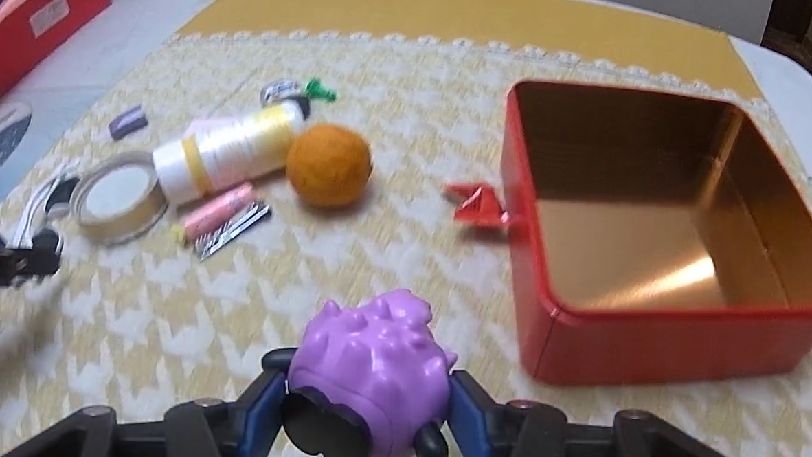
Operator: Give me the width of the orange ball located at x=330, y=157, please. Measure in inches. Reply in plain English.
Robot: To grasp the orange ball located at x=330, y=157, the gripper must open about 2.1 inches.
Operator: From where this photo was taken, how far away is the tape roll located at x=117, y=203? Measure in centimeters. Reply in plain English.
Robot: The tape roll located at x=117, y=203 has a depth from the camera of 33.1 centimeters.
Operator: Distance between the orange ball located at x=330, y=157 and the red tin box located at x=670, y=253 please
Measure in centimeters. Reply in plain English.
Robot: From the orange ball located at x=330, y=157 to the red tin box located at x=670, y=253 it is 22.0 centimeters.
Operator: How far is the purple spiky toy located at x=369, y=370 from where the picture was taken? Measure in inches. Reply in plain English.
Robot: The purple spiky toy located at x=369, y=370 lies at roughly 4.9 inches from the camera.
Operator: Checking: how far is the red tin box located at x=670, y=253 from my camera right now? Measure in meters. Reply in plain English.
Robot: The red tin box located at x=670, y=253 has a depth from the camera of 0.280 meters.
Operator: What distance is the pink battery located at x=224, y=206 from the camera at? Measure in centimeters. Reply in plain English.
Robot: The distance between the lens and the pink battery located at x=224, y=206 is 32.6 centimeters.
